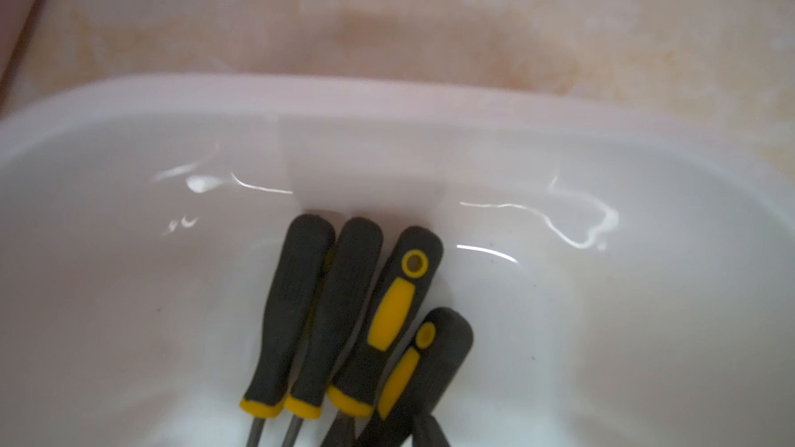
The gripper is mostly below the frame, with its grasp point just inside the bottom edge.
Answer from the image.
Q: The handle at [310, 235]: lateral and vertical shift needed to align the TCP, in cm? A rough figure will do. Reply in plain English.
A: 2 cm to the left and 5 cm up in the gripper's own frame.
